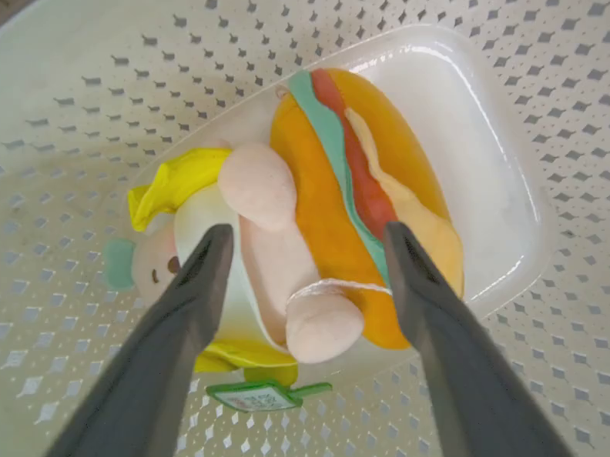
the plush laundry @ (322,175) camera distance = 156 millimeters
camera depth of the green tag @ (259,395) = 192 millimeters
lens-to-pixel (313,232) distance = 160 millimeters
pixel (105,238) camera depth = 210 millimeters
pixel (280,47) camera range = 169 millimeters
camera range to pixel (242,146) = 165 millimeters
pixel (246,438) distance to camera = 219 millimeters
